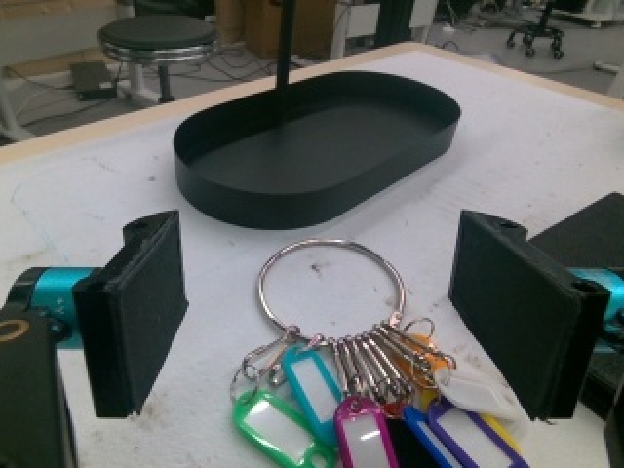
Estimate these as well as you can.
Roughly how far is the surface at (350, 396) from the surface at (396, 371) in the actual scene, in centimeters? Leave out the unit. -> 2.9
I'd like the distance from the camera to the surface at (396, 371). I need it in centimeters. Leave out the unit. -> 20.4
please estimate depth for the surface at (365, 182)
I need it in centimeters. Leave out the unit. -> 31.6
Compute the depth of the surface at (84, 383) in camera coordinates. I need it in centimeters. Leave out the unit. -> 18.9
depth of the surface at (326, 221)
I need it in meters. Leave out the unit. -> 0.305
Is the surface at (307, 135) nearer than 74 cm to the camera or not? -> yes
